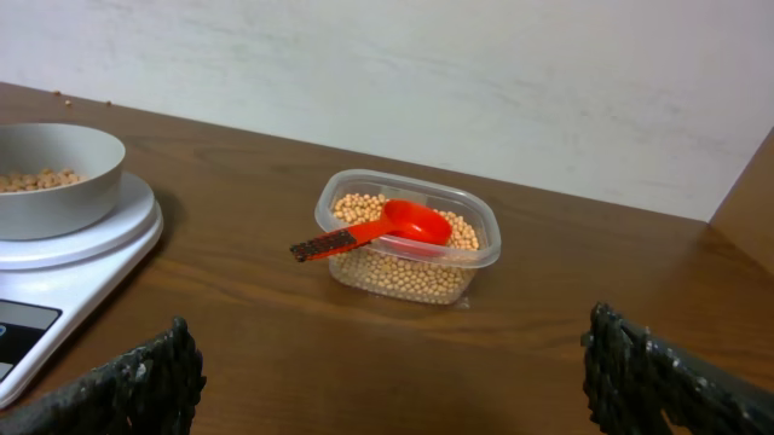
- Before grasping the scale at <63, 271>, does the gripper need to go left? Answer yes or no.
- Yes.
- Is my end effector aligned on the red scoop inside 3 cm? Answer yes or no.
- No.
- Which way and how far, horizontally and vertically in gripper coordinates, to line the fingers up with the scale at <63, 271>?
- Left: 22.7 cm; down: 7.9 cm.
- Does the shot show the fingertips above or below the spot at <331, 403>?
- Above.
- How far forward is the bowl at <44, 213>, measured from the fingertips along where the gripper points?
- 16.2 cm.
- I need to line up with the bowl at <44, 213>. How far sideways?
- Left: 22.7 cm.
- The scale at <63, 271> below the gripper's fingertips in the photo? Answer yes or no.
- No.
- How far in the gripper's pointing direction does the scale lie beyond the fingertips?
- 16.0 cm.
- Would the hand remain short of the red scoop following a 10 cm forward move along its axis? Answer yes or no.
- Yes.
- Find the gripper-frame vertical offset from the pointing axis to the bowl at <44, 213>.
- Down: 3.5 cm.
